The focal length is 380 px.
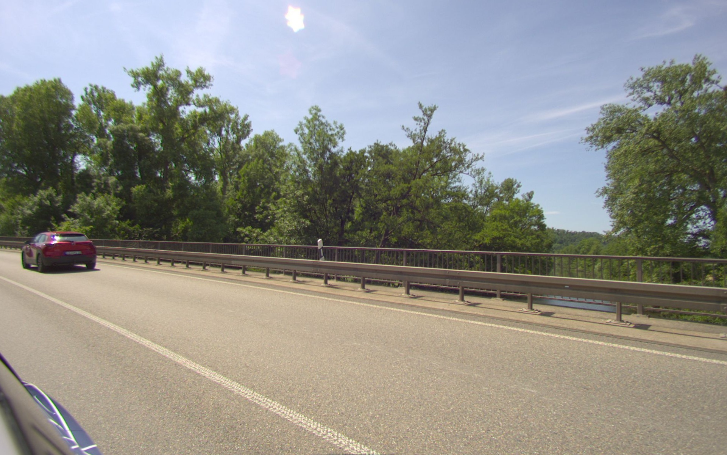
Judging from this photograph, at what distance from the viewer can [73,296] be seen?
926 cm

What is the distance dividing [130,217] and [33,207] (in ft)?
35.4

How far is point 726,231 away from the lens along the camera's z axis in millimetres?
36313

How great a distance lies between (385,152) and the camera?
35.1 m

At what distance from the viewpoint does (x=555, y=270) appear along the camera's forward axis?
7.31 m

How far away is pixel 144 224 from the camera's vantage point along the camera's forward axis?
5134 cm

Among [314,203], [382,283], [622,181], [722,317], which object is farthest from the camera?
[622,181]

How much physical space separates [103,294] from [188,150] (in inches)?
2223

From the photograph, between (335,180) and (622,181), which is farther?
(622,181)

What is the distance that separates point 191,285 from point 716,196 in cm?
5529

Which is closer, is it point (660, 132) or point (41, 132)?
point (660, 132)

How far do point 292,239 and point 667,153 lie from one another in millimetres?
52966

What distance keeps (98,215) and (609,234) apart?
64.6m

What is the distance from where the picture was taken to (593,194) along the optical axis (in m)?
74.9

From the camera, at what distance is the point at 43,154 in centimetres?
5836

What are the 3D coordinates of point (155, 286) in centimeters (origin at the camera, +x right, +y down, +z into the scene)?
(-572, 166, 1071)

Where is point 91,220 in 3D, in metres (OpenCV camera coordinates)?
(-30.93, -0.60, 43.87)

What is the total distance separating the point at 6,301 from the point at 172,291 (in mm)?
3474

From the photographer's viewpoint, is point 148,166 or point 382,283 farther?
point 148,166

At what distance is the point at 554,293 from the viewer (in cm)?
621

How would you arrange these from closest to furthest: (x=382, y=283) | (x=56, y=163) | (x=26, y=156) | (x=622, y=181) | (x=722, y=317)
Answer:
(x=722, y=317), (x=382, y=283), (x=622, y=181), (x=26, y=156), (x=56, y=163)

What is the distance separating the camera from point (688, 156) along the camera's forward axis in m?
40.7

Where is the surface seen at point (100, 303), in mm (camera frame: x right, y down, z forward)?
(-5565, 1632, 8176)
